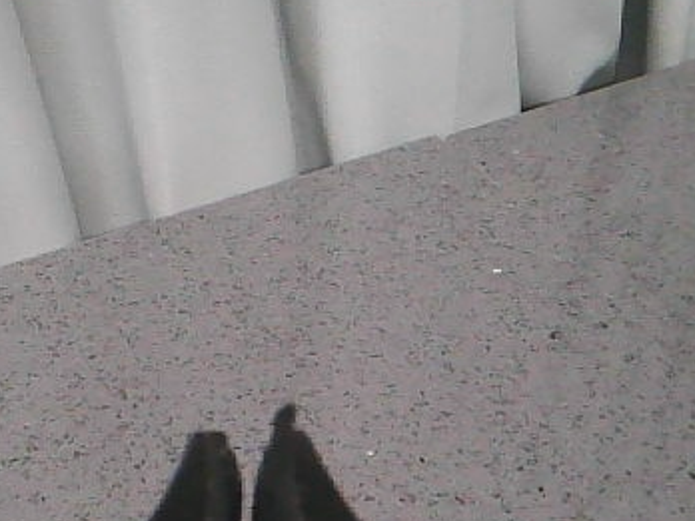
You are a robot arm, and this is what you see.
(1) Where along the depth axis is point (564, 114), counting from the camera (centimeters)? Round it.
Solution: about 61cm
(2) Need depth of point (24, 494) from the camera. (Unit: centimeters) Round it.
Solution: about 39cm
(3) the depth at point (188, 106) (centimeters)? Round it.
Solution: about 51cm
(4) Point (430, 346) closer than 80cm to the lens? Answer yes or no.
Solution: yes
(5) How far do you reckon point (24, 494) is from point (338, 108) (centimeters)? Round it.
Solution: about 28cm
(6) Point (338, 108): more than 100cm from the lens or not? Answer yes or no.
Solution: no
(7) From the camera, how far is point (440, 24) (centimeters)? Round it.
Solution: about 55cm
